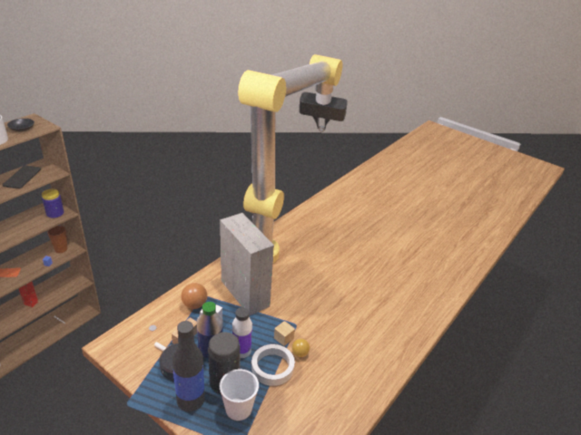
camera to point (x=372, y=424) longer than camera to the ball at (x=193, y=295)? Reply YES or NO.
NO

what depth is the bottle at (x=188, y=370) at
approx. 987 millimetres

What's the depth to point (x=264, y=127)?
approx. 1189 millimetres

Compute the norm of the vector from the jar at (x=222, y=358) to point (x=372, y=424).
approx. 351 millimetres

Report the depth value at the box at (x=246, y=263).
approx. 1210 millimetres

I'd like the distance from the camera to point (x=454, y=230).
approx. 1664 millimetres

